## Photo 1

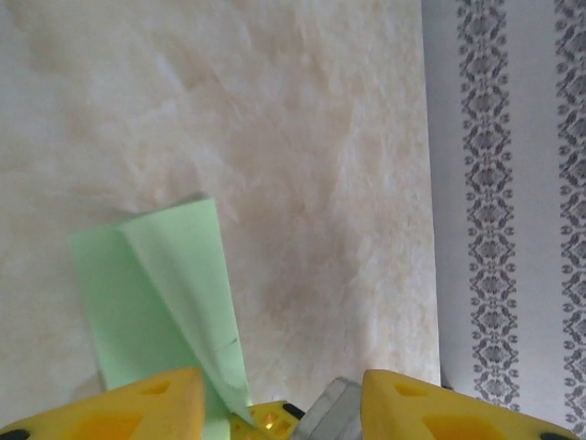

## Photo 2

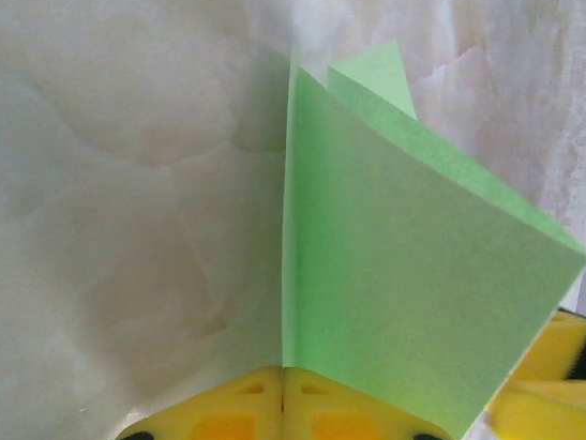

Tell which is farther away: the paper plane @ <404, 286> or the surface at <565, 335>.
surface at <565, 335>
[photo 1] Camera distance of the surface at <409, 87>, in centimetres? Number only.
60.5
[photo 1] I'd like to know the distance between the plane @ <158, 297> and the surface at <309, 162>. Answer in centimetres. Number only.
18.9
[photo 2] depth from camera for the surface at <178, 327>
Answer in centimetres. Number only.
9.3
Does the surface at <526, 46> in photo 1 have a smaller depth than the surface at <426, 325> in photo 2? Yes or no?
no
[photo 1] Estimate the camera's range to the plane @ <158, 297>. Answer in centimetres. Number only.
23.3
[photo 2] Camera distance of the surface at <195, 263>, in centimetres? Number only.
9.4
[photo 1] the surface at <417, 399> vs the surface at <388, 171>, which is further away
surface at <388, 171>
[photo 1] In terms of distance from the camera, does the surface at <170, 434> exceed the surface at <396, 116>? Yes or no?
no
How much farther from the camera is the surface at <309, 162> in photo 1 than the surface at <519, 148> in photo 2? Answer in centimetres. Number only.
11.0
